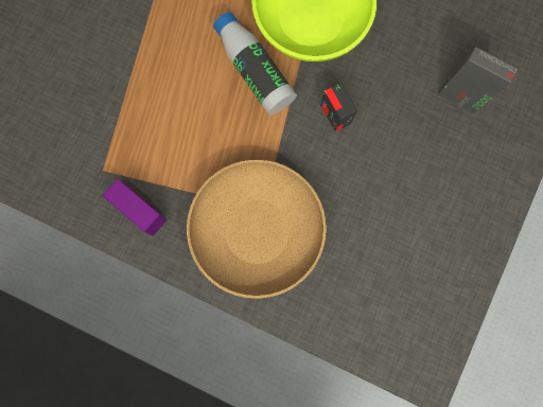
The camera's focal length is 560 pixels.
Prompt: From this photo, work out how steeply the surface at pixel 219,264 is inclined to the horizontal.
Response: 37°.

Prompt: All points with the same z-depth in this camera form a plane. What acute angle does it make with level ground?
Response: 9°.

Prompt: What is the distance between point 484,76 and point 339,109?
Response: 16.3 centimeters.

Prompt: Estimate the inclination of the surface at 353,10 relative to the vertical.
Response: 52°.

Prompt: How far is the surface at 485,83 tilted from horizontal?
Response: 90°.

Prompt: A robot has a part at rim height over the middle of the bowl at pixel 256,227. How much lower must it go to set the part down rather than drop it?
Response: 4.5 centimeters.

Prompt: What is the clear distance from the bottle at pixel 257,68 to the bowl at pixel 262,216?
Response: 6.7 centimeters.

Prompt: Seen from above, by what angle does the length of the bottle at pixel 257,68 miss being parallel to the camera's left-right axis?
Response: 56°.

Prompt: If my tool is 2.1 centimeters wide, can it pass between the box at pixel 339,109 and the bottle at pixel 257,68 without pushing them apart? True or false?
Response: True.

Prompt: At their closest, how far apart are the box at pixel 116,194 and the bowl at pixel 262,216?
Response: 3.2 centimeters.

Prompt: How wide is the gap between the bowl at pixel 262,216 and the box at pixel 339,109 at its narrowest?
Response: 8.2 centimeters.

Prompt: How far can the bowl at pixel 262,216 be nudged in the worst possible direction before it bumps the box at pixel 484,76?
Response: 21.2 centimeters.

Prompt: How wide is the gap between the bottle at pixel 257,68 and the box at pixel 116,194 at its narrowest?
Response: 17.9 centimeters.

